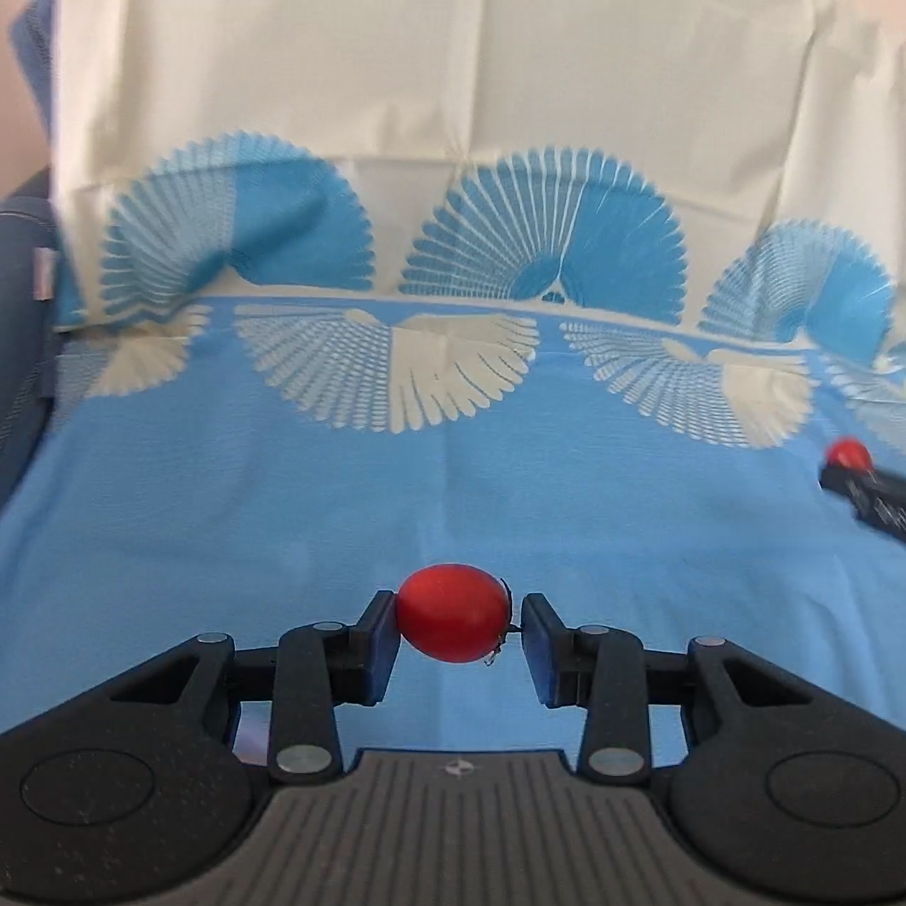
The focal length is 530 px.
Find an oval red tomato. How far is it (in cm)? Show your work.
Pixel: (452, 612)
Endpoints: (453, 564), (453, 663)
Size in the image = 663 - 564 = 99 px
Actual size ≈ 2.6 cm
Depth = focal length * actual size / size in the image = 530 * 2.6 / 99 = 13.9 cm
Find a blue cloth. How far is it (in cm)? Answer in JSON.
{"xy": [265, 514], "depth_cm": 32.7}
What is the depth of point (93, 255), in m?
0.36
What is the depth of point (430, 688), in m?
0.27
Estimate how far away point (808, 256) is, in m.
0.43
